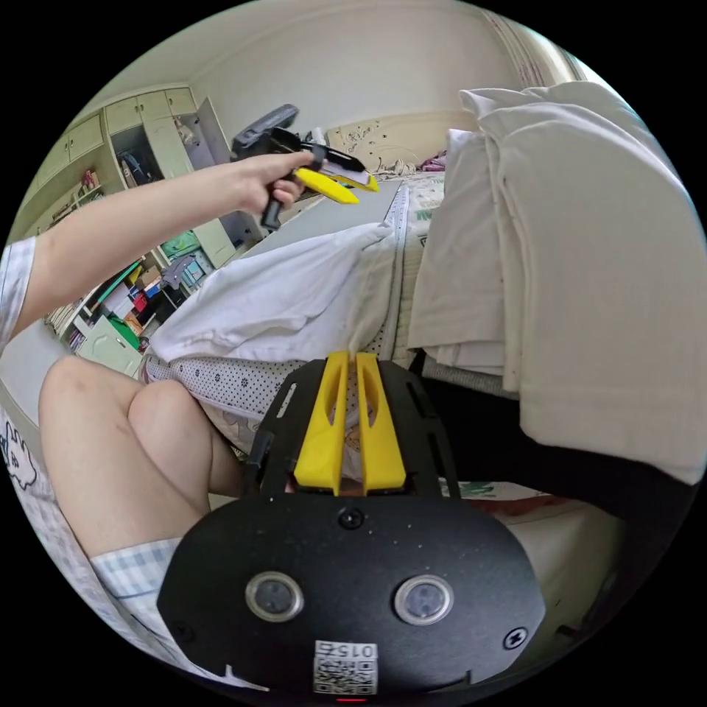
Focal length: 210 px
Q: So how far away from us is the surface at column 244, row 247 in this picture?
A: Around 89.9 inches
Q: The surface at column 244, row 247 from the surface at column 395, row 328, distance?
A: Around 114.9 inches
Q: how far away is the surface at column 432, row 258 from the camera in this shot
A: Around 5.4 inches
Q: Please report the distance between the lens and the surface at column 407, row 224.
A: Around 16.2 inches
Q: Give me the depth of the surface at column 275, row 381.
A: Around 8.1 inches
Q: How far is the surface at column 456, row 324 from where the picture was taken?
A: Around 4.7 inches
